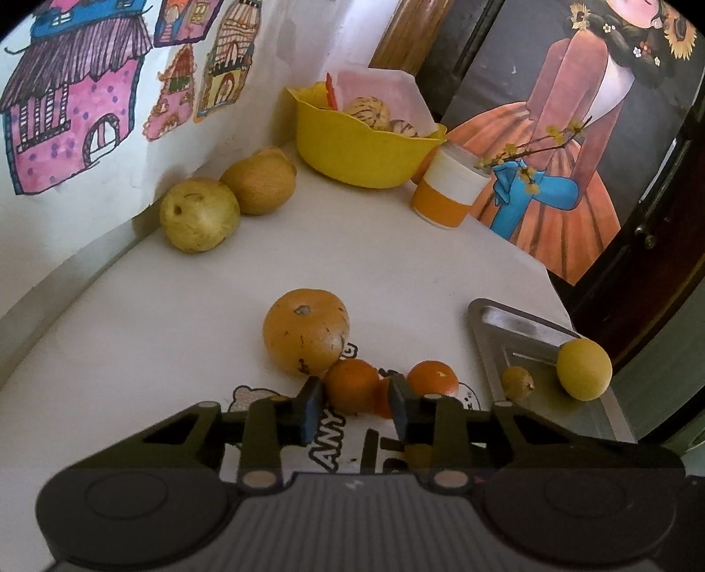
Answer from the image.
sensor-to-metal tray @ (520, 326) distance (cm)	30.3
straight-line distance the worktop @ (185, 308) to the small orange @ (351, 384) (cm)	10.6
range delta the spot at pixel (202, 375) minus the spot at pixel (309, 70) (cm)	-21.9
